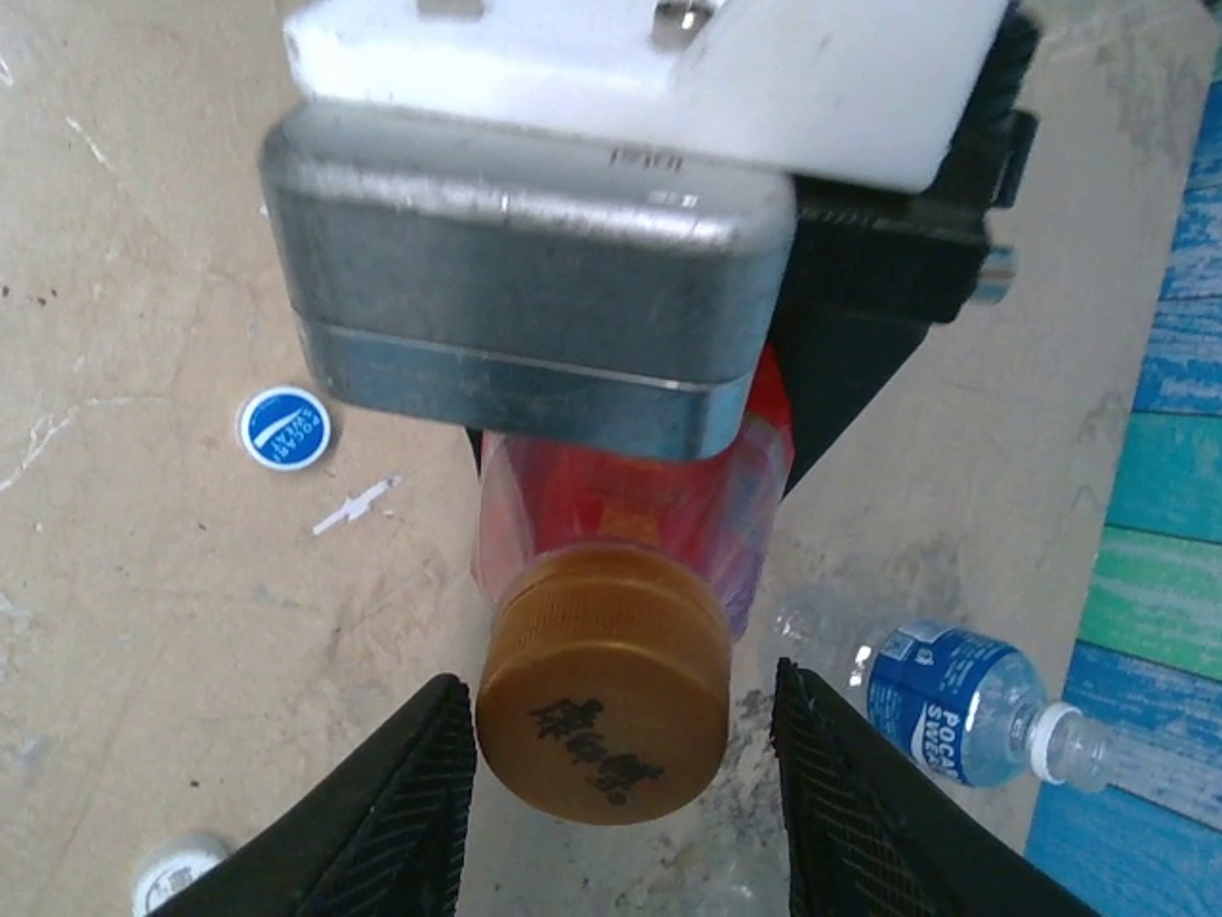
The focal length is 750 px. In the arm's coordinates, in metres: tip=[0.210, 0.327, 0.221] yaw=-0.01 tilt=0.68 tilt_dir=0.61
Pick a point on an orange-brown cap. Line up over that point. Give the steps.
Orange-brown cap: at (602, 703)
Where the gripper would land: (622, 709)
Error right in the image ≈ -0.006 m
Error up in the image ≈ 0.004 m
Image right, in the arm's axes = (cos(yaw), sin(yaw)) = (cos(-0.01), sin(-0.01)) = (1.000, -0.010)
Image up, in the arm's axes = (-sin(yaw), cos(yaw)) = (0.010, 1.000)
Move = error right × image right + error up × image up = -0.006 × (1.000, -0.010) + 0.004 × (0.010, 1.000) = (-0.006, 0.004) m
Goal = tip + move = (0.210, 0.327) + (-0.006, 0.004) = (0.204, 0.331) m
Distance to move = √((-0.006)² + 0.004²) = 0.007 m
Lined up before moving (within 0.02 m)? 0.007 < 0.02, so yes
